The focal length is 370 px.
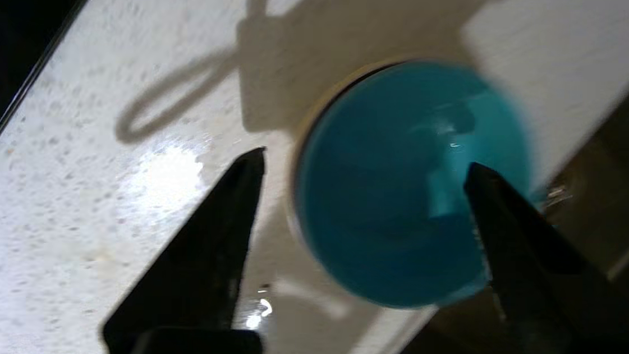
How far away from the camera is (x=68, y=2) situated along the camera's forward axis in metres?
0.169

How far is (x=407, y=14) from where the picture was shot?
20.3 cm

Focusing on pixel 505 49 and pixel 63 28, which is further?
pixel 505 49

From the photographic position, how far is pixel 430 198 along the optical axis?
19.1 cm

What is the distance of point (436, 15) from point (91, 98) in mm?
190

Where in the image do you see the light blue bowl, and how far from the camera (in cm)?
(409,198), 19.3 cm

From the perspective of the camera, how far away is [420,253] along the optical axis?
0.182 m

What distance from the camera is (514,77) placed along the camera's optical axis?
0.739 ft

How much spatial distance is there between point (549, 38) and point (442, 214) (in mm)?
137

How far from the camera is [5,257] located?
7.96 inches

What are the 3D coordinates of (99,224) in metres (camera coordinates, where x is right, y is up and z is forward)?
(-0.120, -0.027, 0.206)

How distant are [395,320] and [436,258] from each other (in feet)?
0.358

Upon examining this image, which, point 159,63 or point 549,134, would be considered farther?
point 549,134

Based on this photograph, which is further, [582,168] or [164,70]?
[582,168]

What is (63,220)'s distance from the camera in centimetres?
20.2

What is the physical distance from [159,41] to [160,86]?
0.022m

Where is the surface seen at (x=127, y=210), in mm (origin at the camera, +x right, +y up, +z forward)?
(-104, -19, 207)

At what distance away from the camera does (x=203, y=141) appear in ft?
0.667
